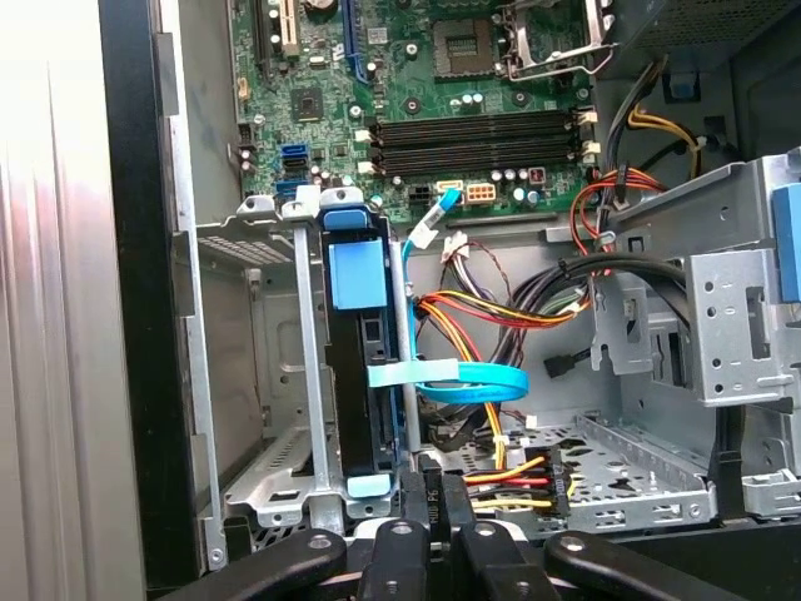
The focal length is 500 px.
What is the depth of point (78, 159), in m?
0.355
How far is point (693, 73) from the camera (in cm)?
35.2
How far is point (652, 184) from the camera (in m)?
0.300
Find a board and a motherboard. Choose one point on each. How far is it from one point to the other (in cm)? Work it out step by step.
Board: pixel (323, 93), depth ~ 34.1 cm
Motherboard: pixel (391, 99), depth ~ 34.1 cm
Difference in the image plane ~ 4.7 cm
Depth difference = 34.1 - 34.1 = 0.0 cm
Total distance = sqrt(difference in the image plane**2 + depth difference**2) = sqrt(4.7**2 + 0.0**2) = 4.7 cm
